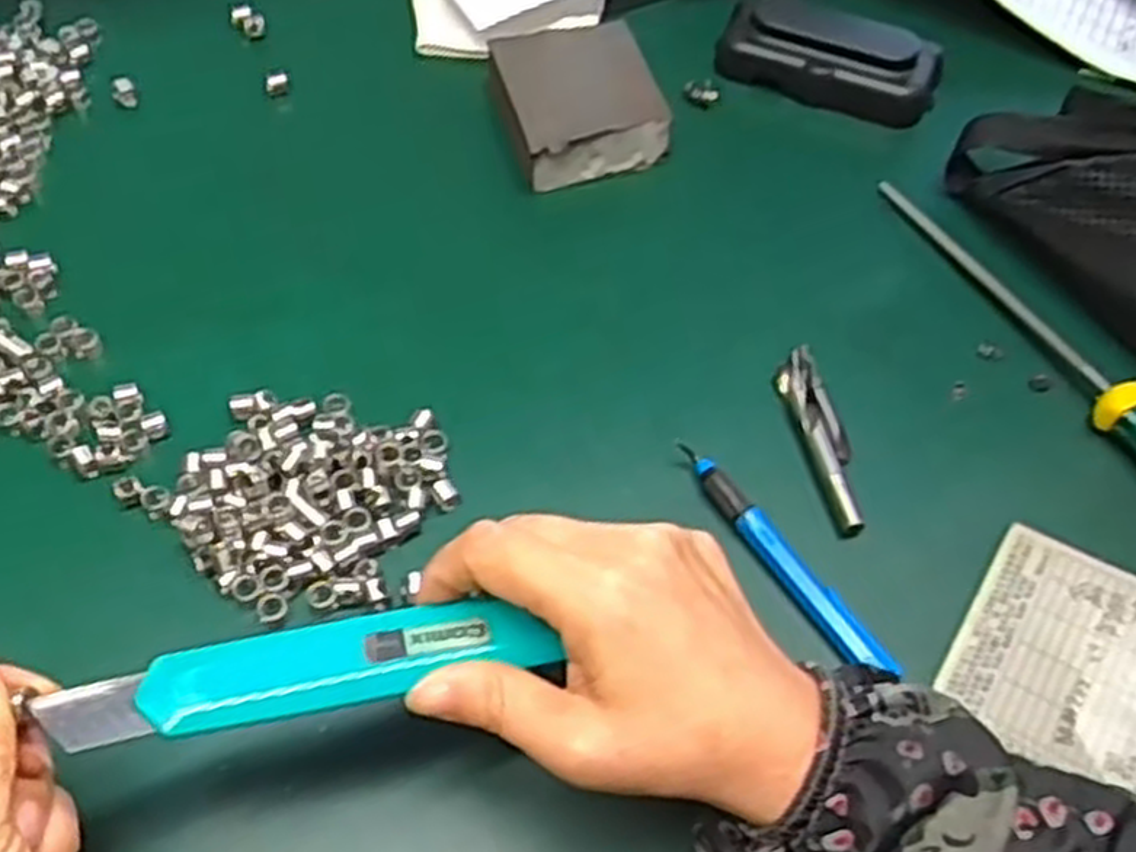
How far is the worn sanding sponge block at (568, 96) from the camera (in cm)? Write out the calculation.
Edges: (502, 121), (657, 83)
True size ≈ 7.4 cm
Size in pixels = √((657 − 502)² + (121 − 83)²) = 160 px
Focal length ≈ 1100 px
Depth = focal length × true size ÷ size in pixels = 1100 × 7.4 ÷ 160 = 50.9 cm
